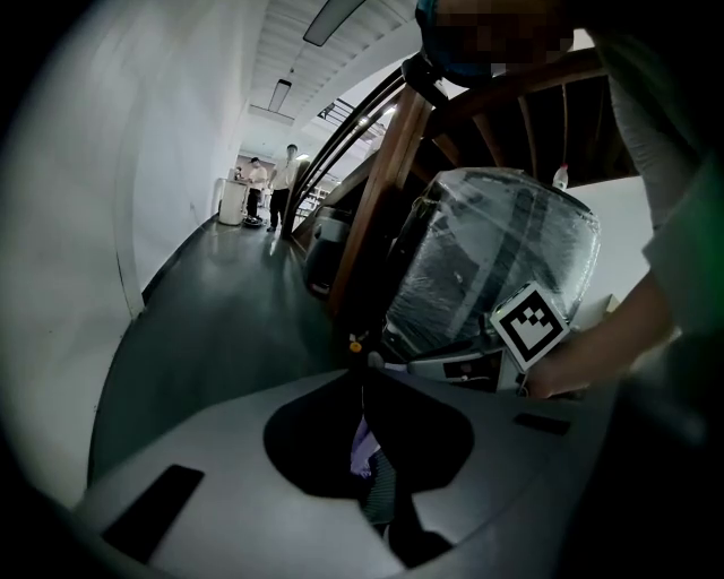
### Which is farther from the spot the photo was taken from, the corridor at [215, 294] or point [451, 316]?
The corridor at [215, 294].

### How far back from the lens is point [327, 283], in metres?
1.430 metres.

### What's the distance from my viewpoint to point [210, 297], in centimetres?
88.5 centimetres.

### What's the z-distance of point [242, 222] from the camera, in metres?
2.777 metres.

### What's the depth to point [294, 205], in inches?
92.4 inches.

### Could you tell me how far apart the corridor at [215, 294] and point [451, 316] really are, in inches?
52.3 inches.

